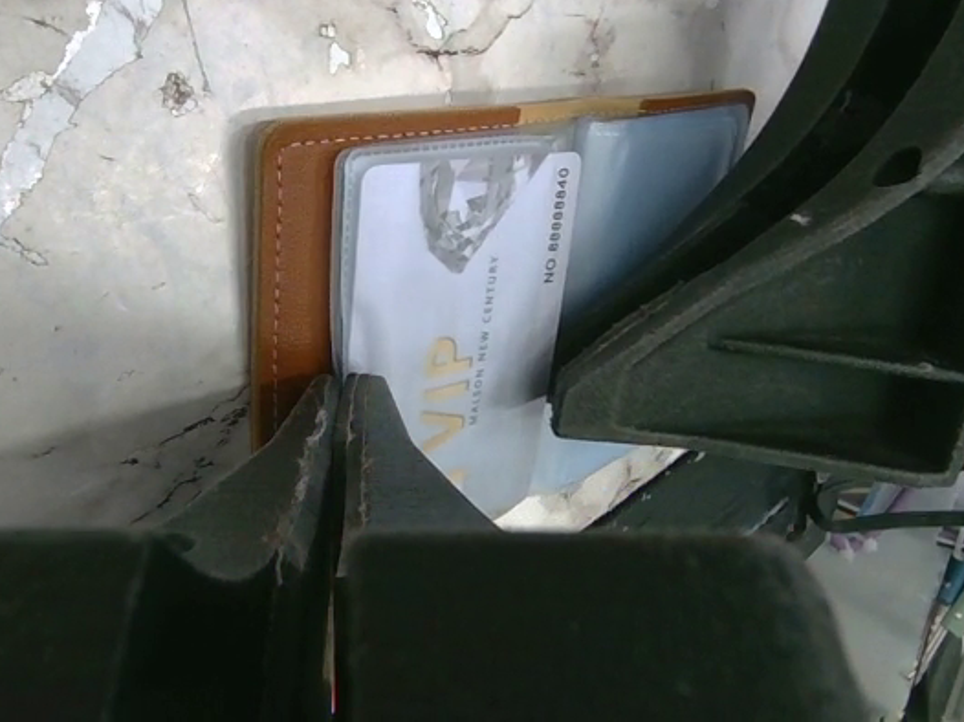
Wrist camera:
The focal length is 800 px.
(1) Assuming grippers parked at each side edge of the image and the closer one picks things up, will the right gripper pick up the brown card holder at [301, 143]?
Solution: No
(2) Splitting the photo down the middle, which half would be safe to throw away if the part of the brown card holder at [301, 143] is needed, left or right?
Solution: Right
